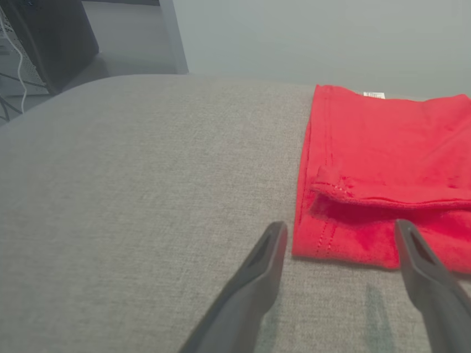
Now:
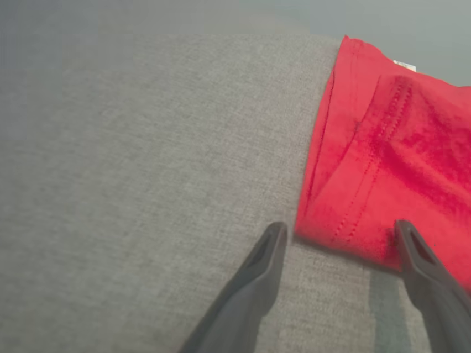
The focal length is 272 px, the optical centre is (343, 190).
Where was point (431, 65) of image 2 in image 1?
[407, 81]
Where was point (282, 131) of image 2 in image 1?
[275, 179]
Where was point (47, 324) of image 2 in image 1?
[136, 349]
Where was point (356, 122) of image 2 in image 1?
[333, 158]
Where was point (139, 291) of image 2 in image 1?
[193, 316]
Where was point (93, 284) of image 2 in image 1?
[161, 317]
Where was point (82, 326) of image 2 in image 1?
[159, 346]
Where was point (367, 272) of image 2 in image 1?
[356, 272]
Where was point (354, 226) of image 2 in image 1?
[338, 240]
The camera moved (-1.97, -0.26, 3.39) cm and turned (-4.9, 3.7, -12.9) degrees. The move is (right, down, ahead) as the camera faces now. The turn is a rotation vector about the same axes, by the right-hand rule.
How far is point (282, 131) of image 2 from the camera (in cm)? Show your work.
In image 1: (275, 179)
Lens distortion: small
Corrected for the turn = (275, 179) rotated by (4.9, -3.7, 12.9) degrees = (262, 138)
Shift in x = 262 - 282 = -20 px
Pixels from centre = 262 - 343 = -81 px
Depth = (focal length * move right - pixels from centre * move ahead) / shift = (272 * (-1.97) - (-81) * 3.39) / (-20) = (-535.84 - (-274.59)) / (-20) = -261.25 / (-20) = 13.1 cm
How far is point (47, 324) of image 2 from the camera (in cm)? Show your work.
In image 1: (136, 349)
Lens distortion: too large to triangulate
Depth by eye: about 6.9 cm
